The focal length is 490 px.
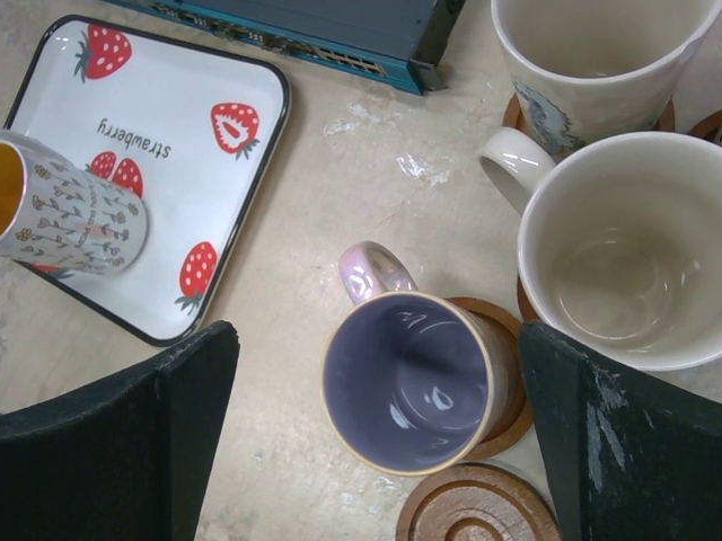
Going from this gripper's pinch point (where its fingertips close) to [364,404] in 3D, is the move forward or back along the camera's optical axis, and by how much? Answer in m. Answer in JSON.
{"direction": "forward", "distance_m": 0.117}

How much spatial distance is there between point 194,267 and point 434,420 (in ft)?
0.82

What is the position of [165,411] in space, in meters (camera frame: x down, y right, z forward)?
(0.029, -0.040, 0.101)

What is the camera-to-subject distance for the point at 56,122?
21.63 inches

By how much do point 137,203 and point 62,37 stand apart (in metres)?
0.25

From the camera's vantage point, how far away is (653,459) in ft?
0.24

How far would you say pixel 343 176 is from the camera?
40.3 centimetres

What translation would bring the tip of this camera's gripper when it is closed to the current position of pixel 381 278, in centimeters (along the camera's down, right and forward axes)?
(-1.3, 0.6, 11.3)

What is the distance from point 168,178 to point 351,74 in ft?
0.65

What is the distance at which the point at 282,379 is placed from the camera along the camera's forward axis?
0.39 m

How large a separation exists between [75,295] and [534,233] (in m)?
0.45

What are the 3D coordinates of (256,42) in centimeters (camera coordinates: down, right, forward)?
(-20.6, -9.4, 44.7)

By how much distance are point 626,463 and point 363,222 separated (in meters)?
0.32

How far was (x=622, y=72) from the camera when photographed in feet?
1.01

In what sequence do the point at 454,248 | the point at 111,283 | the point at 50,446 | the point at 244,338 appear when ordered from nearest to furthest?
1. the point at 50,446
2. the point at 454,248
3. the point at 244,338
4. the point at 111,283

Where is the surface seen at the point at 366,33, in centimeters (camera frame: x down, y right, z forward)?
(-17.6, 0.4, 36.6)

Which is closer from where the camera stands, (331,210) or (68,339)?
(331,210)

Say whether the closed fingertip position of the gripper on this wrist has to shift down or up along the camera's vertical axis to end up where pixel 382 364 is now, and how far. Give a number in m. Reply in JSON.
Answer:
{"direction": "down", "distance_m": 0.043}

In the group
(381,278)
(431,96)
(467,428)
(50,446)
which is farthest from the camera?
(431,96)

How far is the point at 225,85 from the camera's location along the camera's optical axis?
463 millimetres

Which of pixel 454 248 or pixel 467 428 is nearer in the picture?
pixel 467 428

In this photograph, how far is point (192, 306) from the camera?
0.43 metres

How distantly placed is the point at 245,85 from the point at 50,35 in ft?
0.92

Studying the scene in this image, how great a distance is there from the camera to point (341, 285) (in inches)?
15.29

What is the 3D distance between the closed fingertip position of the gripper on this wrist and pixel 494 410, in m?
0.10

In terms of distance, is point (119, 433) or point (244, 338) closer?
point (119, 433)

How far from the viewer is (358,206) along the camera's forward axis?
393 millimetres
